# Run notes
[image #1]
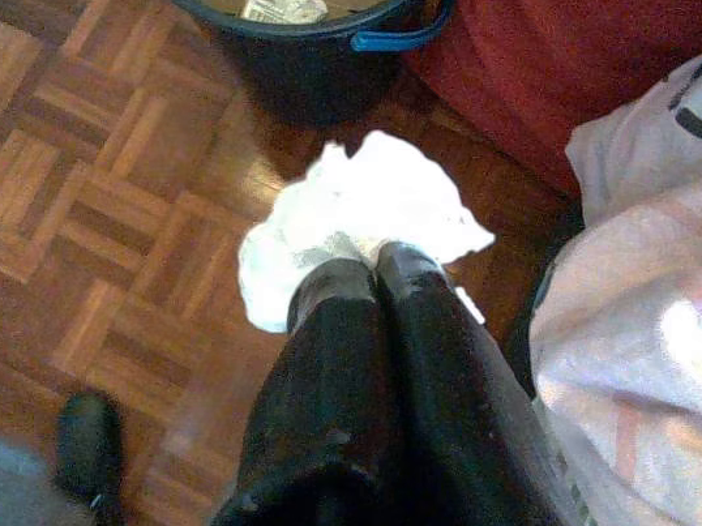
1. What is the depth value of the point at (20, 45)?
Roughly 27.2 in
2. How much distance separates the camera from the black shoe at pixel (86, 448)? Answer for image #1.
Roughly 24.6 in
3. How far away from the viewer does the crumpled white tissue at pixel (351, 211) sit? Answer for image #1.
Roughly 4.1 in
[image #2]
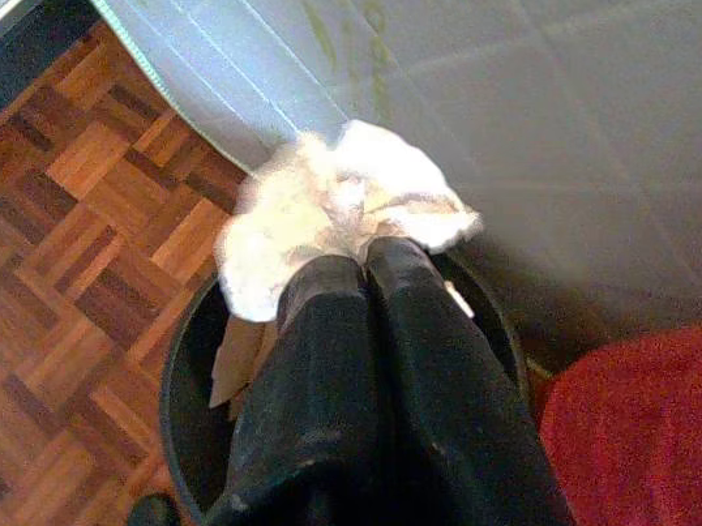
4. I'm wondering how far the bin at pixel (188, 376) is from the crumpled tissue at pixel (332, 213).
Roughly 14.2 in
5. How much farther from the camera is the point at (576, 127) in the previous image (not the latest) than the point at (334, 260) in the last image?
15.5 in
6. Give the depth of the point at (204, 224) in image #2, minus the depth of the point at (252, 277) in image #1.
26.6 in
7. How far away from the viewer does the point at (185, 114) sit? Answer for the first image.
Roughly 27.4 in
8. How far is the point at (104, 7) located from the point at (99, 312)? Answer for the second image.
Roughly 17.0 in
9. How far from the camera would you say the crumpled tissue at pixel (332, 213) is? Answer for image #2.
Roughly 4.4 in
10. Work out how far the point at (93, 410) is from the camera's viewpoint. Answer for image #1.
Roughly 25.1 in
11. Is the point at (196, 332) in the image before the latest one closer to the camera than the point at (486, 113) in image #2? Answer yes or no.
No
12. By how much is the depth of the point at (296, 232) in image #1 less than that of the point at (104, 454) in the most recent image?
23.6 in
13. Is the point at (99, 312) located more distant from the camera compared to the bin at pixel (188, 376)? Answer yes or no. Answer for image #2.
Yes
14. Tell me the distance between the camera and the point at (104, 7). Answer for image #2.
Roughly 20.4 in
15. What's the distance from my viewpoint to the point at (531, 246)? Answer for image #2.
Roughly 14.5 in
